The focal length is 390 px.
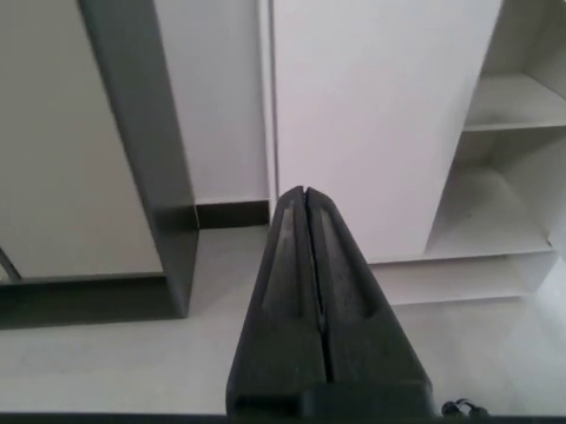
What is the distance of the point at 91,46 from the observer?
406 millimetres

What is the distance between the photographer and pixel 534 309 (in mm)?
724

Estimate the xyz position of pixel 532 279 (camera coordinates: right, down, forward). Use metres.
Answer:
(0.460, 0.125, 0.719)

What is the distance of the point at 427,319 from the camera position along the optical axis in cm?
71.2

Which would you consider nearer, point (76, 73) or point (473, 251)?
point (76, 73)

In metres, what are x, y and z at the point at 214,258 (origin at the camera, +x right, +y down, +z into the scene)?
(-0.149, 0.099, 0.824)

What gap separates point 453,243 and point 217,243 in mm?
476

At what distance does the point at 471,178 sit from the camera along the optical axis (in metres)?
0.787

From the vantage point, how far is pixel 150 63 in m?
0.584

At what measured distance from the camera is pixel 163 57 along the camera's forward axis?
66.5cm

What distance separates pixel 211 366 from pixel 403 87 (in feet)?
1.698

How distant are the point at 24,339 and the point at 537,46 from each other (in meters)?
1.038

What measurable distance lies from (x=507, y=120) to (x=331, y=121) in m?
0.272

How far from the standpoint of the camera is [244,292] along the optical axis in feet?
2.493

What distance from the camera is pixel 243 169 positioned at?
825 mm

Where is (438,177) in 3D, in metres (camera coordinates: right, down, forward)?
(0.216, -0.049, 0.544)

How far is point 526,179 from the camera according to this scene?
70.8cm

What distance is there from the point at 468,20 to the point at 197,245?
65.1 centimetres

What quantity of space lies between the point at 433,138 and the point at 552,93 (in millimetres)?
287

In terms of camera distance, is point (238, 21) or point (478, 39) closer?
point (478, 39)

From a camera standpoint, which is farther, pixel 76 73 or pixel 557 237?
pixel 557 237
